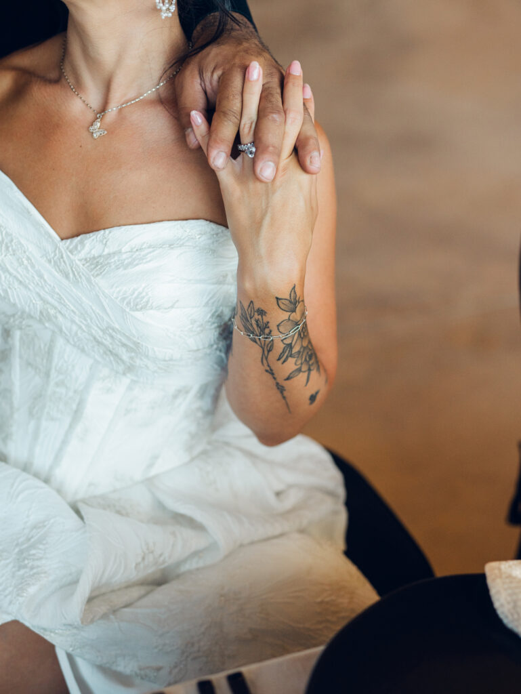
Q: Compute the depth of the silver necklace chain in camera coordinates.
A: Approx. 35.9 inches.
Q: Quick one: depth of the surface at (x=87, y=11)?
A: Approx. 32.9 inches.
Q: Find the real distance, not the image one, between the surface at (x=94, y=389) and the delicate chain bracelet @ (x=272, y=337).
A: Approx. 7.4 inches.
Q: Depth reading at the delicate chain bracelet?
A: Approx. 33.2 inches.
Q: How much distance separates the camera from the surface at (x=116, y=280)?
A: Approx. 34.1 inches.
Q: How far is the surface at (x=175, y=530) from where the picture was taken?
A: Approx. 35.8 inches.
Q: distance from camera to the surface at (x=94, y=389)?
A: Approx. 36.2 inches.
